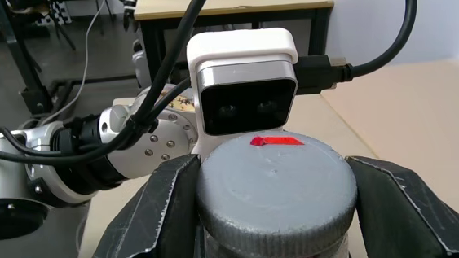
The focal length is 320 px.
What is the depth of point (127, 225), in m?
0.07
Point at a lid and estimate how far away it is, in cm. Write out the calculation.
Pixel: (278, 191)
Opposite edges: (198, 195), (355, 195)
Size in pixels = 355 - 198 = 157 px
Real size ≈ 4.3 cm
Distance from the camera = focal length · real size / size in pixels = 320 · 4.3 / 157 = 8.8 cm
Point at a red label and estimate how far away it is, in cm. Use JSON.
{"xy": [258, 142], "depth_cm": 10.9}
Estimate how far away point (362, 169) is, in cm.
9.3
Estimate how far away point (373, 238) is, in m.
0.09
